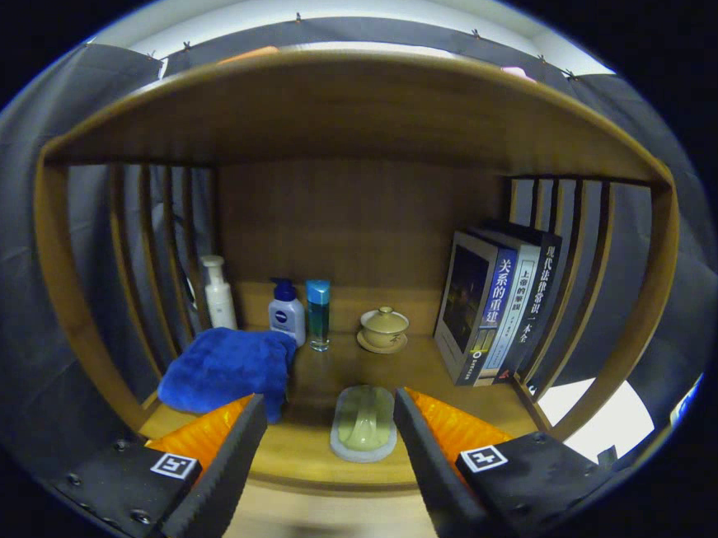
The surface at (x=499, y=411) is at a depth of 0.30 m.
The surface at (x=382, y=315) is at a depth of 0.46 m.
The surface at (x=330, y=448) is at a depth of 0.24 m.
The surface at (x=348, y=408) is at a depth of 0.28 m.
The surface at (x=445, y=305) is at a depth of 0.48 m.
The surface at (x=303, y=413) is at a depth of 0.30 m.
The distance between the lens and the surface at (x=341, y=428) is 0.25 m.
